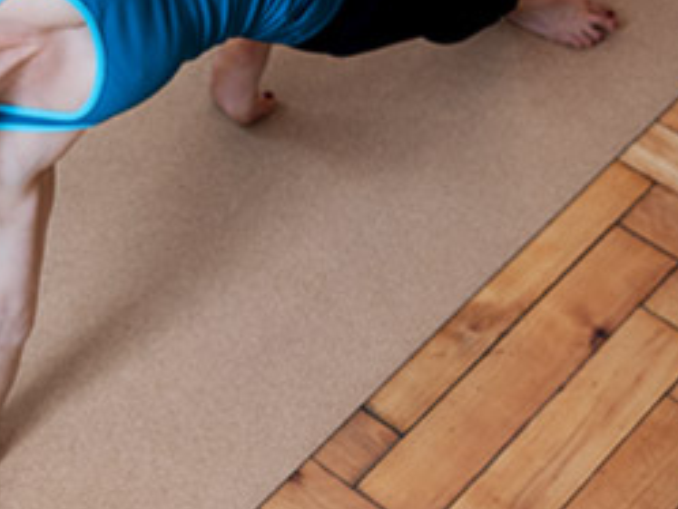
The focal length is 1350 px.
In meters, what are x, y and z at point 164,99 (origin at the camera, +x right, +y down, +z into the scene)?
(-0.26, -0.23, 2.03)

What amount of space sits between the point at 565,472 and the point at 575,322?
0.75 feet

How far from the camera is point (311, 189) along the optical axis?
1.96 meters

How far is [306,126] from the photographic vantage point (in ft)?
6.65

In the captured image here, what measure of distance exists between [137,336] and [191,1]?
1.79 feet

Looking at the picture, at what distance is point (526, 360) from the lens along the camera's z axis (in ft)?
6.07

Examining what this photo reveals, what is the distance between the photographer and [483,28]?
2.08m

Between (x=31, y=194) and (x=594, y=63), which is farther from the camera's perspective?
(x=594, y=63)

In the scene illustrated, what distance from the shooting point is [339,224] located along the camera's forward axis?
1.94 meters

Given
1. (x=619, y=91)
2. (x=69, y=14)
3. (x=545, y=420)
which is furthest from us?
(x=619, y=91)

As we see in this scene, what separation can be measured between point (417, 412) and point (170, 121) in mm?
578

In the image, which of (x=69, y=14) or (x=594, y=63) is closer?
(x=69, y=14)

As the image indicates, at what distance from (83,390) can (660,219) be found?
856 millimetres

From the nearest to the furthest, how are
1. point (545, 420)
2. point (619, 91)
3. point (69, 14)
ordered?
point (69, 14), point (545, 420), point (619, 91)

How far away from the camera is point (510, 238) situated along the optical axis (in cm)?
196

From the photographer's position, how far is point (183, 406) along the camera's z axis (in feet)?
5.75

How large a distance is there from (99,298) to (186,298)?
120 mm

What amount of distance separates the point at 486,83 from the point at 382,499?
0.71 m

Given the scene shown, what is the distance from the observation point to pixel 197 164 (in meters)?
1.96

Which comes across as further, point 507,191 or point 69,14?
point 507,191

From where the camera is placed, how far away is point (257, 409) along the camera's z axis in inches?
69.3

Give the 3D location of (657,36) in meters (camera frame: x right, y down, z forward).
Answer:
(0.48, -0.33, 2.19)

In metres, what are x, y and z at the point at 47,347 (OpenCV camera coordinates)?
(-0.39, 0.12, 1.78)
